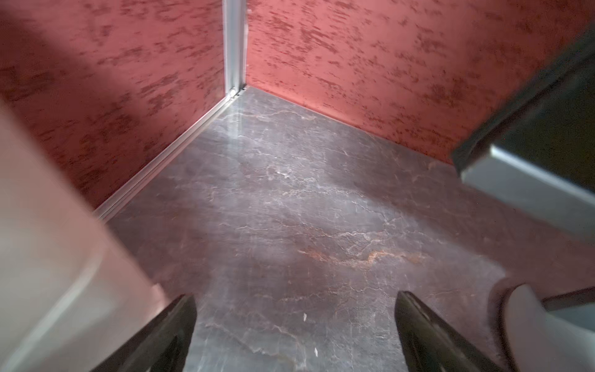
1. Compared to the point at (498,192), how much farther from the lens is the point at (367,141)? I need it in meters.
0.345
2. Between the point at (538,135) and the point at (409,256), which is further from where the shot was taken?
point at (409,256)
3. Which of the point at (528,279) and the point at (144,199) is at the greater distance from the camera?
point at (528,279)
